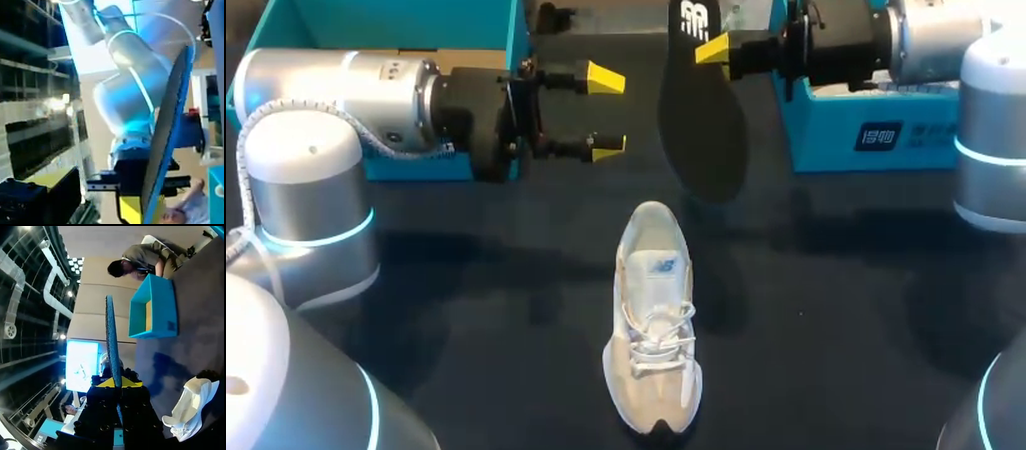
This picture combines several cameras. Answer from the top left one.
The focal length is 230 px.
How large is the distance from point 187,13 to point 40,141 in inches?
203.07

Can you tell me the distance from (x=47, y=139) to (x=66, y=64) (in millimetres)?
2297

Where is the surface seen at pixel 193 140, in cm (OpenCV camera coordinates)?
(63.5, 23.4, 169.6)

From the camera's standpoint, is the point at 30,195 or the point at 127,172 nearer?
the point at 30,195

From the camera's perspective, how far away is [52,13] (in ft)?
19.624

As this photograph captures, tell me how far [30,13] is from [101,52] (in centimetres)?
434.2

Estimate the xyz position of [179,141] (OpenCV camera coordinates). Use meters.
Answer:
(0.528, 0.240, 1.724)

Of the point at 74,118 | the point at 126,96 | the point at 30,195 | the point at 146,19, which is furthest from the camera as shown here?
the point at 74,118

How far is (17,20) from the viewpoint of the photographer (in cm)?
495.3

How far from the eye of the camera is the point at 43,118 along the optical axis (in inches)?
239.91

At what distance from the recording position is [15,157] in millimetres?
5037

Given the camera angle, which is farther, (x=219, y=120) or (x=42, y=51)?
(x=42, y=51)

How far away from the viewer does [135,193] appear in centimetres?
27.9

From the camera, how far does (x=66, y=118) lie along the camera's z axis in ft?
23.084

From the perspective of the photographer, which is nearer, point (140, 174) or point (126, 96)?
point (140, 174)

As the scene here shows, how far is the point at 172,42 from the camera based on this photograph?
204.7 cm

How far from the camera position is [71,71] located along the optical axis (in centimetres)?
681.6

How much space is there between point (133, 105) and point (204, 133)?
1.437m

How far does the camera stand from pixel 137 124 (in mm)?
430

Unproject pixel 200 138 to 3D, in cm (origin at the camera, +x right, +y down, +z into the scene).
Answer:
(68.9, 22.0, 169.1)

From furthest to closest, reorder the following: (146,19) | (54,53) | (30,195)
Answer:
(54,53), (146,19), (30,195)

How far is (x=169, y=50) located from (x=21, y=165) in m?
4.657

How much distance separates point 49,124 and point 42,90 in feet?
3.220
